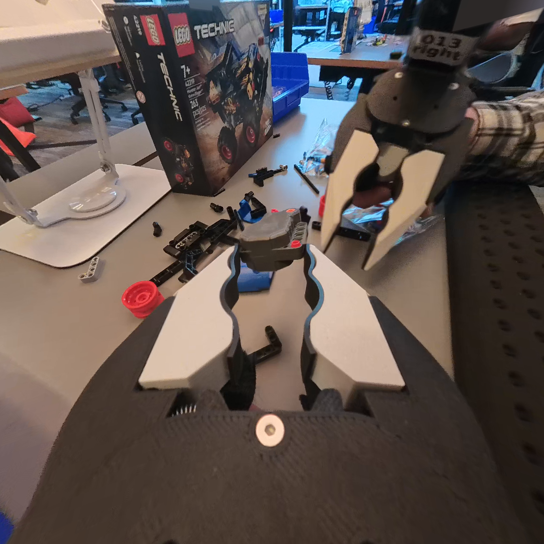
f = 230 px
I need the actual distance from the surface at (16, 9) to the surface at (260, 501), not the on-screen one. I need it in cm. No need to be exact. 40
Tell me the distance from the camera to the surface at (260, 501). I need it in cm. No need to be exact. 4
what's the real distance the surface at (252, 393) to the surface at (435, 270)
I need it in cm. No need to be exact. 22
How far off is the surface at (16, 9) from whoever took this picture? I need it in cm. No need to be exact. 21
